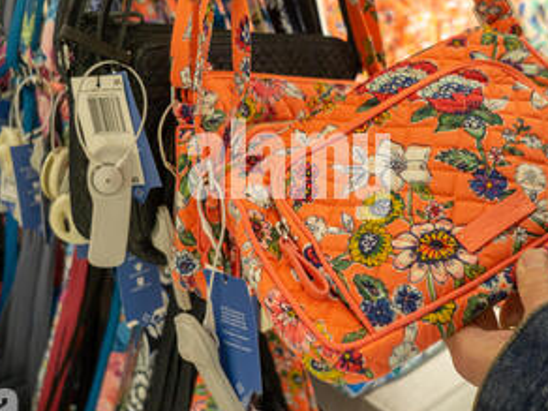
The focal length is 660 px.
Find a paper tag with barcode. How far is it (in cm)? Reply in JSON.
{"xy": [106, 115], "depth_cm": 51.0}
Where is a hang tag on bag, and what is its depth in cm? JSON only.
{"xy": [237, 333], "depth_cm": 49.2}
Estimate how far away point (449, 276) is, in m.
0.426
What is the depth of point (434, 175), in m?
0.451
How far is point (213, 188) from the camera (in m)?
0.475
